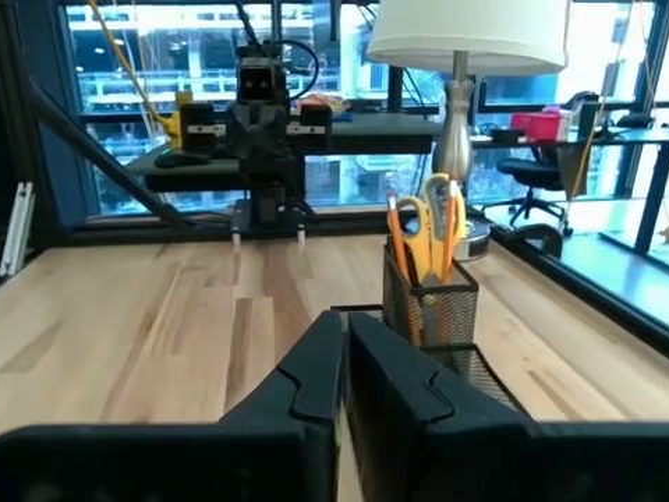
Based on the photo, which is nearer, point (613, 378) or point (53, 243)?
point (613, 378)

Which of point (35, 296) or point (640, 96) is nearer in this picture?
point (35, 296)

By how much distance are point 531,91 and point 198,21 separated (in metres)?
2.555

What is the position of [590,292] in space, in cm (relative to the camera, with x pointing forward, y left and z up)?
(53.7, -29.3, -4.7)

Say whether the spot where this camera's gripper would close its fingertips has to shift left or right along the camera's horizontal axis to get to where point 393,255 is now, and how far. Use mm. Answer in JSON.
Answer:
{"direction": "right", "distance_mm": 49}

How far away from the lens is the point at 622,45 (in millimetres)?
3615

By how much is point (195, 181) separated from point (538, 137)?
2.252 meters

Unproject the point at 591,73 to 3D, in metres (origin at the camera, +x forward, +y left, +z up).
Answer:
(3.643, -2.000, 1.389)

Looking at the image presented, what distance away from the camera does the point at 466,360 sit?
1.172 ft

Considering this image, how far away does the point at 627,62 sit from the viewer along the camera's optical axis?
12.080 feet

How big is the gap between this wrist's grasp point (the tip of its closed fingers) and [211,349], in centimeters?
35.6

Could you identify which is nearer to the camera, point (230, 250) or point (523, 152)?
point (230, 250)

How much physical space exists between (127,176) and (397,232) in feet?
1.610

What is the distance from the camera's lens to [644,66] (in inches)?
146.02

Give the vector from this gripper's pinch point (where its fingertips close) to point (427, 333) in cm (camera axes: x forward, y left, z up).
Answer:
(24.8, -6.8, -4.6)

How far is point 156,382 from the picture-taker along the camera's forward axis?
0.382 m

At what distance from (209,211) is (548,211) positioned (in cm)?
337.1

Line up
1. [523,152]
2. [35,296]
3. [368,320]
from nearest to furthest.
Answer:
[368,320]
[35,296]
[523,152]

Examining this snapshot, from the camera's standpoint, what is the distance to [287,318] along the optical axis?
495 mm

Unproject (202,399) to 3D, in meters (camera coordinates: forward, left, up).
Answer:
(0.364, 0.109, -0.122)

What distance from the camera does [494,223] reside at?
0.756 m

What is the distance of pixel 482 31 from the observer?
0.517 meters

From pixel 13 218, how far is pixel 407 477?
2.453 ft

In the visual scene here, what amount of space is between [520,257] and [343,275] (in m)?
0.267

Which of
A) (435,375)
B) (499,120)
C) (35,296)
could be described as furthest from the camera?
(499,120)

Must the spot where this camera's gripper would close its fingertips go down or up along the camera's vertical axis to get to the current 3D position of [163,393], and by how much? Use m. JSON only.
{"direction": "down", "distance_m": 0.101}

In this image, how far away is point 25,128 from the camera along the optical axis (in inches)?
24.65
